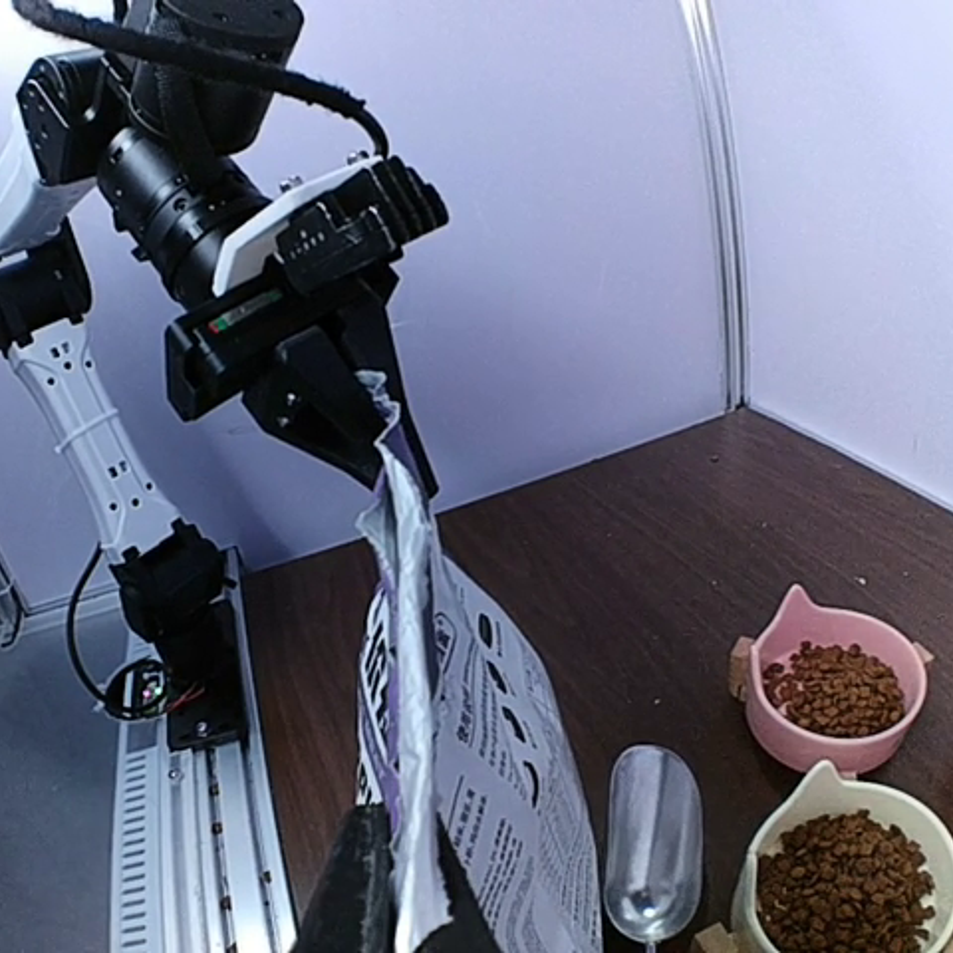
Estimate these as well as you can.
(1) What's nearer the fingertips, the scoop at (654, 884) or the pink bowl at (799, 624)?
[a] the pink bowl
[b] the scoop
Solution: b
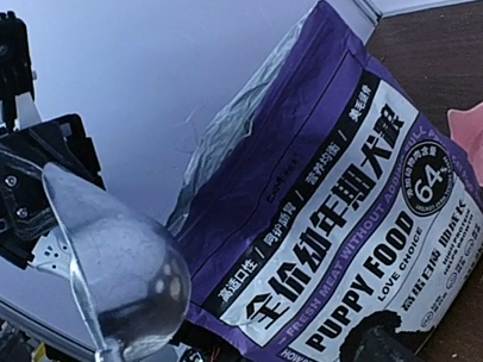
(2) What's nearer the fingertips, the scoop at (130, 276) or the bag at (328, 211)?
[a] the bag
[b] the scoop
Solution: b
